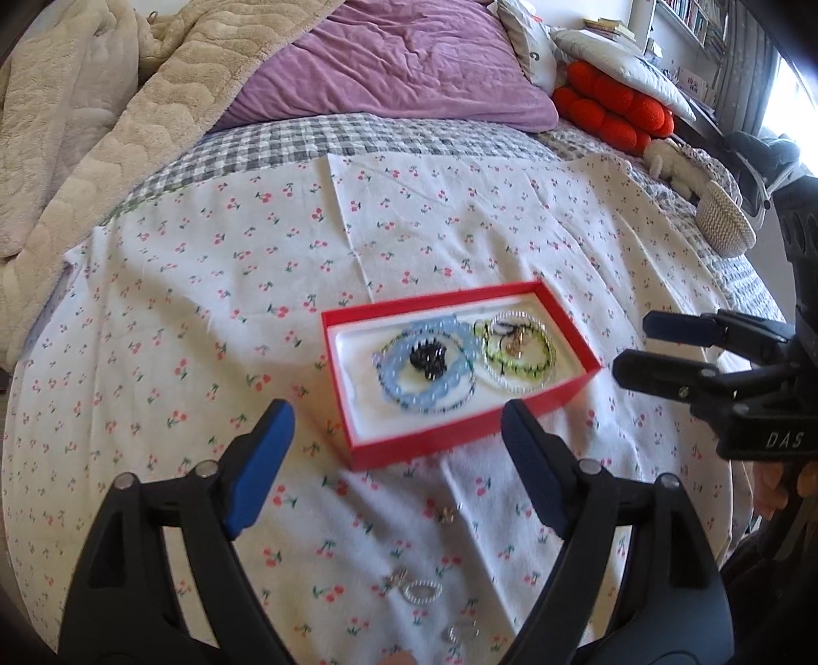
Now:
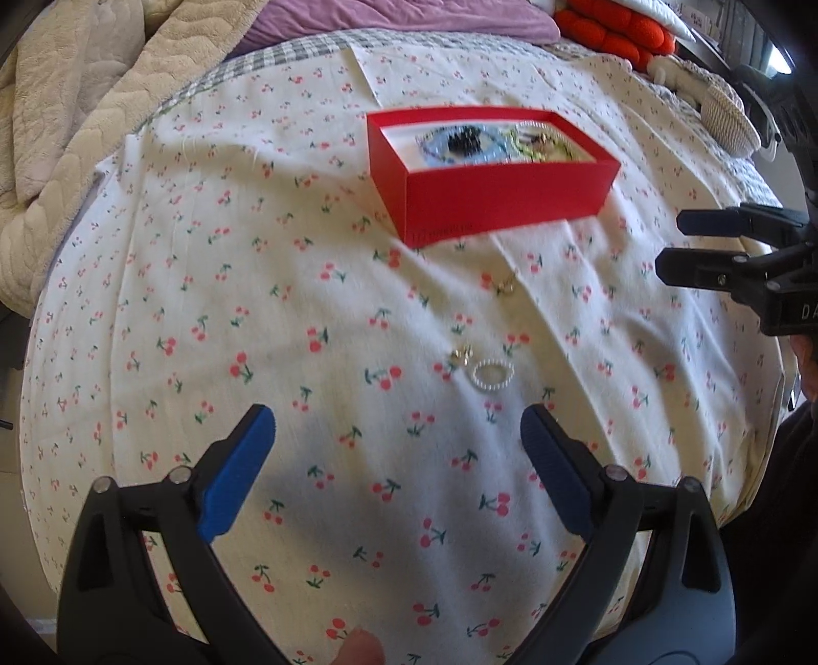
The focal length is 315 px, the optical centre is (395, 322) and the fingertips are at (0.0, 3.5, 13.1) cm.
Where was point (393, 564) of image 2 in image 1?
out of view
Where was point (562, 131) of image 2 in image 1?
[544, 312]
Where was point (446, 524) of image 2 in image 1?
out of view
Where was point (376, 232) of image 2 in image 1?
[325, 459]
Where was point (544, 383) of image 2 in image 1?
[469, 596]
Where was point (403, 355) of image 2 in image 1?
[345, 578]
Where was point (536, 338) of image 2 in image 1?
[467, 561]
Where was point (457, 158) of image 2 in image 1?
[414, 389]
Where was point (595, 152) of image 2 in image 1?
[577, 347]
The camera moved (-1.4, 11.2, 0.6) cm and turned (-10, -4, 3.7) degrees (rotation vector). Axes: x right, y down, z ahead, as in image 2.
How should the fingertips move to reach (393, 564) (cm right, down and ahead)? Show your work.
Same point in image 1: out of view, so can't triangulate
Estimated depth ~ 11.4 cm
Right of the camera ~ -0.1 cm
Down from the camera ~ 11.2 cm
Offset = (right, down, depth) - fingertips = (-0.1, 11.2, 11.4) - (0.0, 3.5, 13.1) = (-0.1, 7.7, -1.7) cm
Would closing now pinch that exact spot? no
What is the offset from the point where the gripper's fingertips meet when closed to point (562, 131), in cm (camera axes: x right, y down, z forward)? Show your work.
Same point in image 1: (544, 312)
Lens distortion: too large to triangulate
Estimated depth ~ 21.6 cm
Right of the camera ~ 15.0 cm
Down from the camera ~ -17.2 cm
Offset = (right, down, depth) - fingertips = (15.0, -17.2, 21.6) - (0.0, 3.5, 13.1) = (15.0, -20.7, 8.5) cm
Would closing now pinch that exact spot? no
